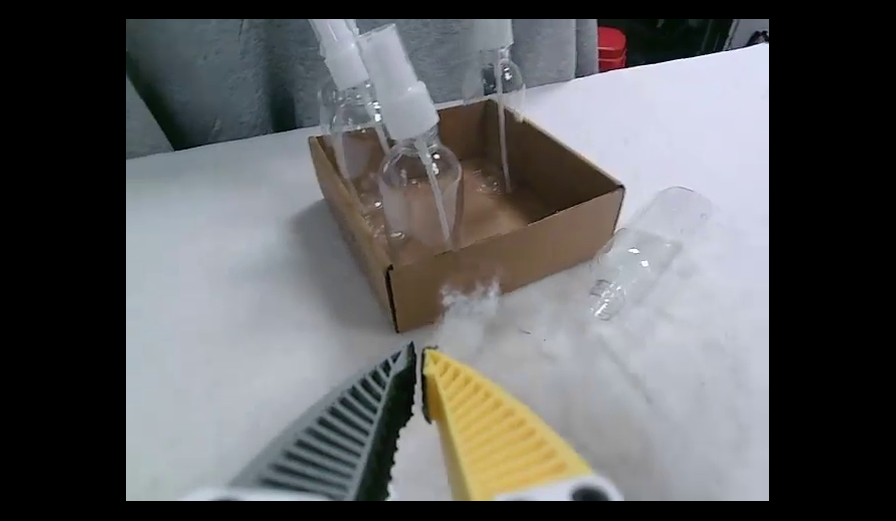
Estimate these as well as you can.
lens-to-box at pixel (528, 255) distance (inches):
10.3
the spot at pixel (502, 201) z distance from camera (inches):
13.7
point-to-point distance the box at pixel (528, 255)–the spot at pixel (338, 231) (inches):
5.6
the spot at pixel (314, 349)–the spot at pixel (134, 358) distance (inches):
3.9
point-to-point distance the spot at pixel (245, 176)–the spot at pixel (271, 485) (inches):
13.9
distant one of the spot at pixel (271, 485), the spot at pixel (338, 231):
spot at pixel (338, 231)
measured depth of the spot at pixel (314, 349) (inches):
9.9
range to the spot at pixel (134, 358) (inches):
9.8
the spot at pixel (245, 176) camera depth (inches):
15.0
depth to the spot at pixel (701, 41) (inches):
68.7
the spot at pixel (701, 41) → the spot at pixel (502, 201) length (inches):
73.2
